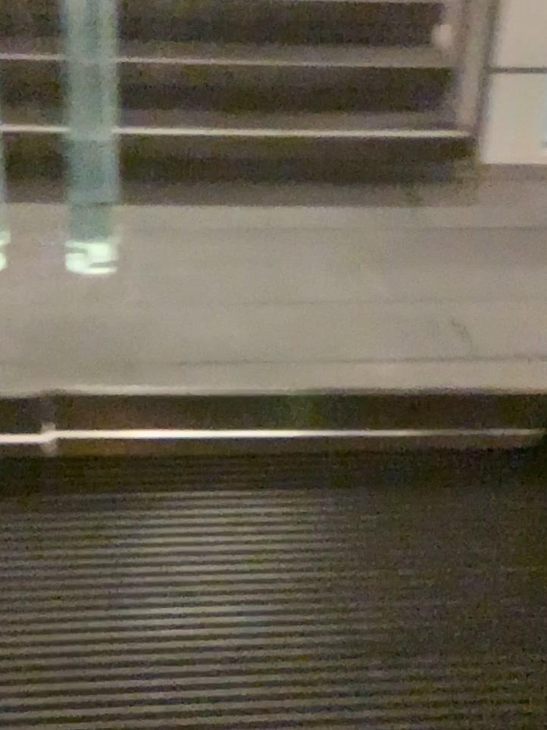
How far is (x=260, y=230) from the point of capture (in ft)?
12.8

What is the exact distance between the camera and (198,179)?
425 cm

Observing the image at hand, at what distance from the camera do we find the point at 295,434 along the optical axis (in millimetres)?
2714

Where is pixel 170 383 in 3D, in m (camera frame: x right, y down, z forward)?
(-0.24, 0.05, 2.88)

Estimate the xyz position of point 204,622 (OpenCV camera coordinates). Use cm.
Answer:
(-12, 46, 214)

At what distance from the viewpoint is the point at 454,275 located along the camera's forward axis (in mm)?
3617

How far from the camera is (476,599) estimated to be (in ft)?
7.33

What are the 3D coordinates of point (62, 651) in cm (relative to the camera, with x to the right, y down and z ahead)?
(-36, 49, 205)

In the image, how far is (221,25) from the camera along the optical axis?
15.2 feet

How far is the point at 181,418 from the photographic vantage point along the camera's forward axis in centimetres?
273

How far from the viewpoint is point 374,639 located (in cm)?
212

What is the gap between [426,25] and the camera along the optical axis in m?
4.80
